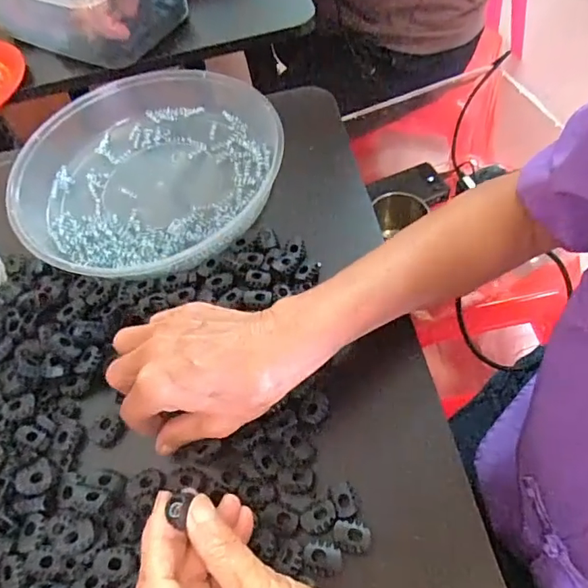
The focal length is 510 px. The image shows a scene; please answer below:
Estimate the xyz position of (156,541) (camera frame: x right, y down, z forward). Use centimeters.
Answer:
(-6.2, 11.3, 24.3)

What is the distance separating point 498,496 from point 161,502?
30.6 centimetres

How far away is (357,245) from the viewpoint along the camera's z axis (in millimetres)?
439

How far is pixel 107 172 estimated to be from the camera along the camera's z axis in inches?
19.31

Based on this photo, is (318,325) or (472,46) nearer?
(318,325)

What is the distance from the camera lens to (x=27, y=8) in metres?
0.603

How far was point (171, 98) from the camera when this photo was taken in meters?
0.519

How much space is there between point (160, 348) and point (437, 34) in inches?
28.10

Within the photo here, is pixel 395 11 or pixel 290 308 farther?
pixel 395 11

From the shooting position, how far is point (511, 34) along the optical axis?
150.4 cm

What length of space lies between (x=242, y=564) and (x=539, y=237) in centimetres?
28.1

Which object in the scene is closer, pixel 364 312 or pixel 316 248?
pixel 364 312

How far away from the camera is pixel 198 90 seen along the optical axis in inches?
20.10

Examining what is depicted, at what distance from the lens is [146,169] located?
0.490 metres

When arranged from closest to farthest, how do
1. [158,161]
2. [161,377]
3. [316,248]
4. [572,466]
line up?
[161,377] < [572,466] < [316,248] < [158,161]

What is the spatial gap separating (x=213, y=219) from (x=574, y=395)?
30.9 centimetres

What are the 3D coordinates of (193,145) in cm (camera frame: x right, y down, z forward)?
(-9.5, -14.3, 49.8)

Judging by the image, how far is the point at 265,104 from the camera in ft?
1.518

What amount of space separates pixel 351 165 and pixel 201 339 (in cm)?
22.0

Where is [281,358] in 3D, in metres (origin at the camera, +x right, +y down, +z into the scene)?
(-0.006, 0.036, 0.292)

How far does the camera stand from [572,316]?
33.0 centimetres

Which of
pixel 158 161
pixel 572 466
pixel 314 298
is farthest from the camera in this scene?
pixel 158 161

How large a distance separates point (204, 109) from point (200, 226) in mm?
153
